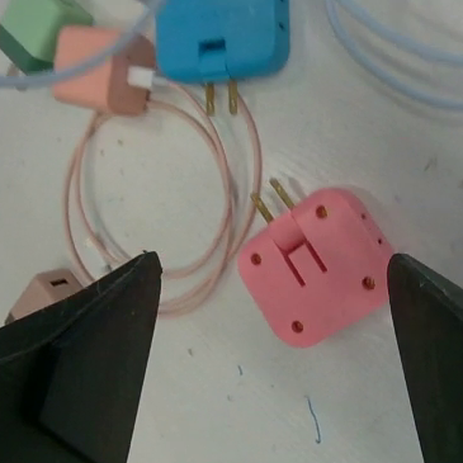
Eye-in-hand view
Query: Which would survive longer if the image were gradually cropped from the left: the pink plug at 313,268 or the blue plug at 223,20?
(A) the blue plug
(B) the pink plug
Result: (B)
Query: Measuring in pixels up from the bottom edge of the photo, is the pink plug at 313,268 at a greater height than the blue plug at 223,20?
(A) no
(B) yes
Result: (A)
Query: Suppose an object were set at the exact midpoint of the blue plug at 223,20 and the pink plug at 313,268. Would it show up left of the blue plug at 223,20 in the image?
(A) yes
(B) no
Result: (B)
